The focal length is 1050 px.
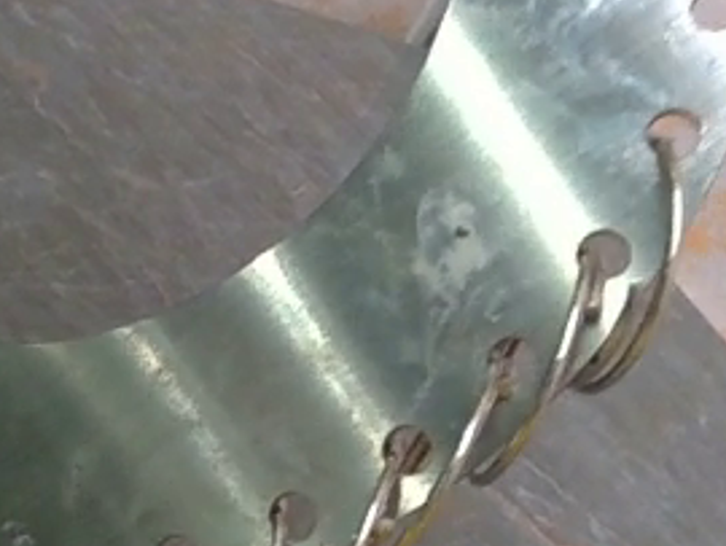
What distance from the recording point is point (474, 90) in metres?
0.099

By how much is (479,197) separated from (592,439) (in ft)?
1.369

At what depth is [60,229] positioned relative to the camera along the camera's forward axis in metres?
0.401

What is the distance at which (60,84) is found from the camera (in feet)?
1.607

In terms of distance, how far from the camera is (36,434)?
4.09 inches

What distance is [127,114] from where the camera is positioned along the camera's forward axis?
1.640 ft

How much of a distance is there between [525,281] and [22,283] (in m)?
0.301

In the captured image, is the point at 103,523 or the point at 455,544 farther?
the point at 455,544

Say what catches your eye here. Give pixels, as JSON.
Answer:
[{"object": "keyring", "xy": [525, 76]}]

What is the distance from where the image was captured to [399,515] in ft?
0.309

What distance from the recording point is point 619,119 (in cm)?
9.6

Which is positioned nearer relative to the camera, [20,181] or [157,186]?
[20,181]

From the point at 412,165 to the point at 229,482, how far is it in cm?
3.4

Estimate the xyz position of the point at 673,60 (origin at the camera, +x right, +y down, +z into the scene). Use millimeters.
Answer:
(26, -18, 95)

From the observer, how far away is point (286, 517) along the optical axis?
0.096m

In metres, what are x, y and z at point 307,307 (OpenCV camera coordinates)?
(-0.005, 0.003, 0.100)

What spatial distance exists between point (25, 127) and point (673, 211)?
39.4 centimetres

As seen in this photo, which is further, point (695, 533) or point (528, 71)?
point (695, 533)
